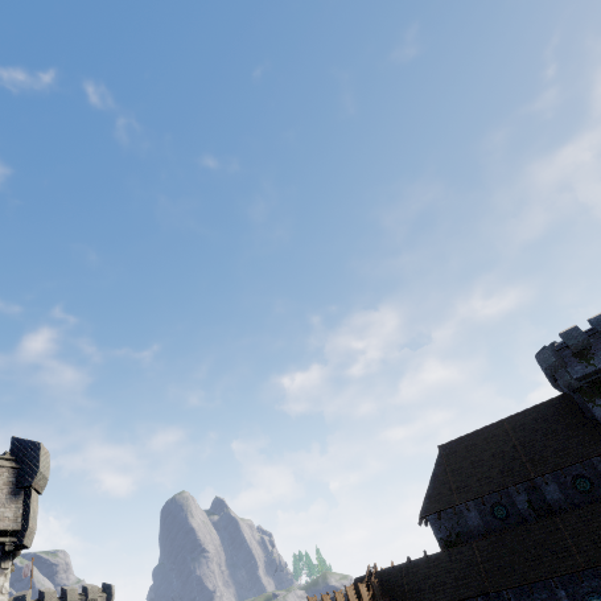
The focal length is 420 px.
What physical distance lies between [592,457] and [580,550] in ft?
21.9

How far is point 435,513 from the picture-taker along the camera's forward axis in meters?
35.5

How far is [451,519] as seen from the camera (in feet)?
115

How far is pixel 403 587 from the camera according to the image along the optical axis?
32.7m

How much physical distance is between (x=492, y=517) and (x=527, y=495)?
10.3 ft

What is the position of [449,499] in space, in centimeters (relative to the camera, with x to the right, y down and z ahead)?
(1212, 1685, 3569)

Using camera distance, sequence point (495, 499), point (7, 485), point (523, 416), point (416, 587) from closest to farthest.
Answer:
point (7, 485), point (416, 587), point (495, 499), point (523, 416)

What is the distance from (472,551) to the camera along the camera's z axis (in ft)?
105

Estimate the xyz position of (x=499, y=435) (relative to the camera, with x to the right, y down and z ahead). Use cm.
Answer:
(1689, 1196, 3804)

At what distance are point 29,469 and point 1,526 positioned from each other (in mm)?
2231

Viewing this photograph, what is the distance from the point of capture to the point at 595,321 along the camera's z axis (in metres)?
35.2

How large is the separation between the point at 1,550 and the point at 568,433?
37.7 metres

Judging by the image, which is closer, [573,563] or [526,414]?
[573,563]

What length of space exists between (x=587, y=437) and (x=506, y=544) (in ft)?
32.9

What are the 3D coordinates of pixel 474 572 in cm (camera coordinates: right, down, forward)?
(1231, 1982, 3073)

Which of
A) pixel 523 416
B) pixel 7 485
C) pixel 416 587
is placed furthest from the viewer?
pixel 523 416

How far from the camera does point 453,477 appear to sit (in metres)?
37.3

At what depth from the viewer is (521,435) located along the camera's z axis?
3688 centimetres

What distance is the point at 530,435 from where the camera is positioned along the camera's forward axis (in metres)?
36.4

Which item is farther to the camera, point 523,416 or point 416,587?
point 523,416

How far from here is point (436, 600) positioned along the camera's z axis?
100ft

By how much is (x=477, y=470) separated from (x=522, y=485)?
3458mm

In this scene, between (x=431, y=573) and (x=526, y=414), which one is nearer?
(x=431, y=573)
